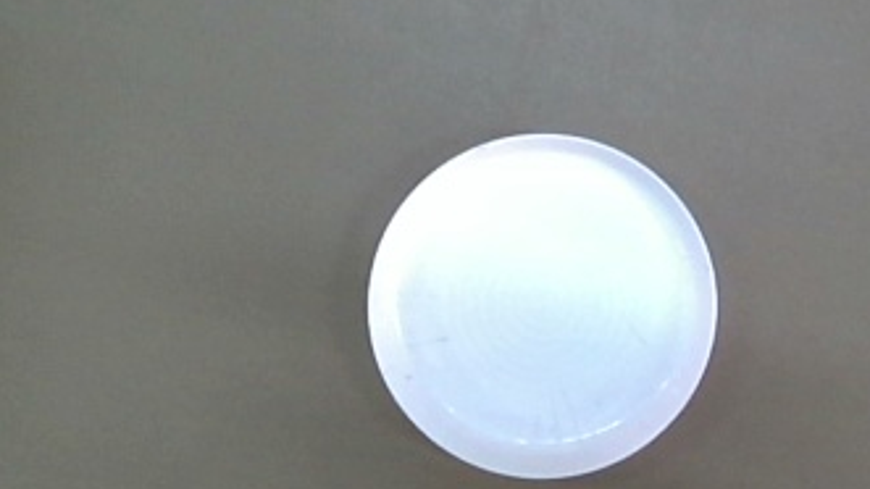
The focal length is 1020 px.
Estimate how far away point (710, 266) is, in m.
0.545
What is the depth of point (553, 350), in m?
0.556
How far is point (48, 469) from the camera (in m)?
0.558
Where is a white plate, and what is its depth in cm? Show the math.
Position in the image: (540, 290)
Edges: (369, 306), (716, 306)
Size in pixels = 716 − 369 = 347 px
True size ≈ 18.6 cm
Depth = focal length × true size / size in pixels = 1020 × 18.6 / 347 = 54.7 cm
